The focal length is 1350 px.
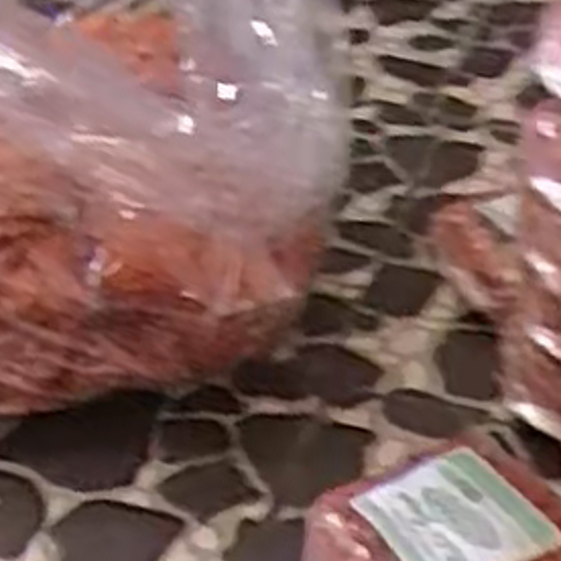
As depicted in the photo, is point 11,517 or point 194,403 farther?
point 194,403

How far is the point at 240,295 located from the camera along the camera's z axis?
0.837 meters

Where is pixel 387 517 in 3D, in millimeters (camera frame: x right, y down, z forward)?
(60, 134, 761)

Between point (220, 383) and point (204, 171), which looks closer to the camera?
point (204, 171)

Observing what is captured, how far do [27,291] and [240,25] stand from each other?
0.206 meters

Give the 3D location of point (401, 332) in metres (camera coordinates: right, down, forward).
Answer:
(0.086, 0.037, 0.957)

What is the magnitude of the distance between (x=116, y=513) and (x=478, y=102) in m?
0.524

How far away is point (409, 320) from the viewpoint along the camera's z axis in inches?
37.97

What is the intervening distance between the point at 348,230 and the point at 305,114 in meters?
0.268

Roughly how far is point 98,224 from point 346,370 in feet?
0.728

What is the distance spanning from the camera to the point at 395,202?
3.448ft

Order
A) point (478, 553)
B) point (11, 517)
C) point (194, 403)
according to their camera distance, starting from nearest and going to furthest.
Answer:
1. point (478, 553)
2. point (11, 517)
3. point (194, 403)

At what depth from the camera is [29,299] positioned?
815mm

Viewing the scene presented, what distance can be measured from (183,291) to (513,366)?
234 millimetres

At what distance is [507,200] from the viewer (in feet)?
3.193

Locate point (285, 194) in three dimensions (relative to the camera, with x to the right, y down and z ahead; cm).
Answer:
(0.3, -5.2, 81.4)

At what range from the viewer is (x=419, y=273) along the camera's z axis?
100.0cm

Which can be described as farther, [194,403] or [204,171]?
[194,403]

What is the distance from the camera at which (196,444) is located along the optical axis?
2.921 ft

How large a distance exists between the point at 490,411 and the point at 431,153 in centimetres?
33.1

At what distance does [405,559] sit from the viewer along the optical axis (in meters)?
0.741

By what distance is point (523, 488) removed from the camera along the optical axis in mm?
790

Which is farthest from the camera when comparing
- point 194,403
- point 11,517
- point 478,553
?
point 194,403
